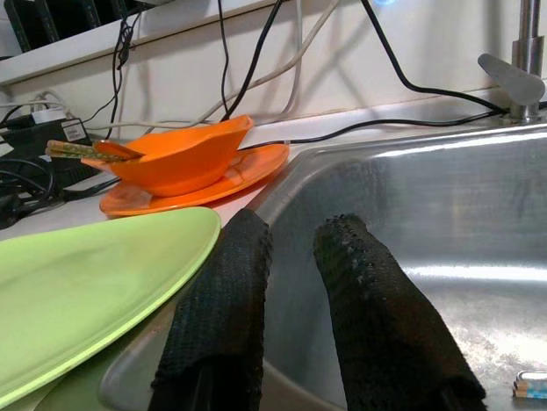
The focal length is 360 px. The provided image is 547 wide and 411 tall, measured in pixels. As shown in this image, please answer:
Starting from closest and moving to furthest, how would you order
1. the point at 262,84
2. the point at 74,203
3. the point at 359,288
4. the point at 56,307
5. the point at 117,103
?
the point at 359,288
the point at 56,307
the point at 74,203
the point at 262,84
the point at 117,103

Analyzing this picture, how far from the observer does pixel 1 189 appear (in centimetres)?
50.8

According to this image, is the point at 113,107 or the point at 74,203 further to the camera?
the point at 113,107

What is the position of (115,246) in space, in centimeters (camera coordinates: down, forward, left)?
(3.2, 27.5, 12.5)

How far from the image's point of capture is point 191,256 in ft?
0.672

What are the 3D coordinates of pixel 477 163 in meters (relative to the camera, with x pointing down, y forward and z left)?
(-0.046, 0.385, -0.227)

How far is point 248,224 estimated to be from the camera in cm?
9.2

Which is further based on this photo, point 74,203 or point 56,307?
point 74,203

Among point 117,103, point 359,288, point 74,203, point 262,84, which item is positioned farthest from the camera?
point 117,103

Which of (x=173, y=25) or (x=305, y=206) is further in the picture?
(x=173, y=25)

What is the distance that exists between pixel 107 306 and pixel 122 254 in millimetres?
73

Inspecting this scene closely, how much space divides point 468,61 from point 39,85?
775mm

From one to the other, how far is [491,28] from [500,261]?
0.929 feet

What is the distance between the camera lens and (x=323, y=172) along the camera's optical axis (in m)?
0.396

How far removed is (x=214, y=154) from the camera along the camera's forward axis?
1.187 feet

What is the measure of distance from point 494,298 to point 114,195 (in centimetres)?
45.3

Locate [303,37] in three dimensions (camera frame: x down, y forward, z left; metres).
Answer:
(-0.239, 0.491, -0.042)

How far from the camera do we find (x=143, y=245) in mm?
262

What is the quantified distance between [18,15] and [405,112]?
750 millimetres

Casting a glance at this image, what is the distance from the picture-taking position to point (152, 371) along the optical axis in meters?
0.144

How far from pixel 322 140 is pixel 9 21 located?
70.7 centimetres

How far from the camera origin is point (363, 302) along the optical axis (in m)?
0.068

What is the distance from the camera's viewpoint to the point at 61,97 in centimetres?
69.1
